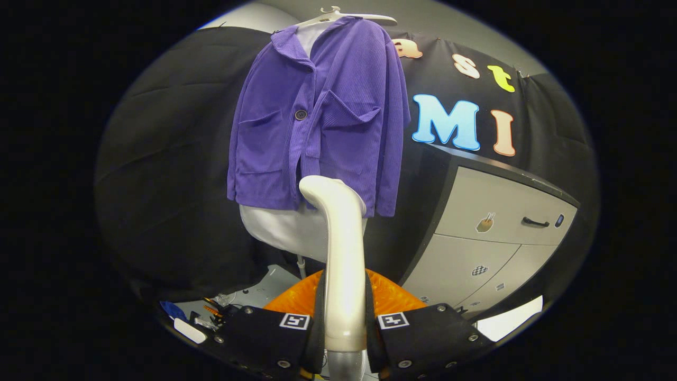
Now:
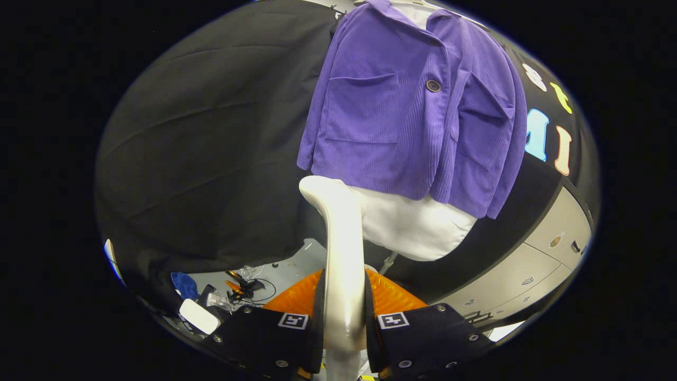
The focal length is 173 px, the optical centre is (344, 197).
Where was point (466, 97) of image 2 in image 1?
[325, 116]
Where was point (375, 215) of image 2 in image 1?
[282, 228]
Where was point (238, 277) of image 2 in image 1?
[215, 303]
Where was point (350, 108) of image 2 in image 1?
[251, 147]
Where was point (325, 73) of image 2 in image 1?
[236, 117]
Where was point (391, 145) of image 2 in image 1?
[280, 171]
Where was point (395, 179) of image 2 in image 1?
[286, 197]
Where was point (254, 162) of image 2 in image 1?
[207, 196]
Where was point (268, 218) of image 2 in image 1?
[228, 248]
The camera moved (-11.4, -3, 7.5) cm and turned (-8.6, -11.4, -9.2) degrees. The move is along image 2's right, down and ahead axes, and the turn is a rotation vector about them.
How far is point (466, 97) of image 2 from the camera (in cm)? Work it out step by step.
Match in image 1: (325, 116)
Lens distortion: too large to triangulate
Estimated depth ~ 14.2 cm
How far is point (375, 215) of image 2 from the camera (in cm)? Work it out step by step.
Match in image 1: (282, 228)
Lens distortion: too large to triangulate
Estimated depth ~ 29.3 cm
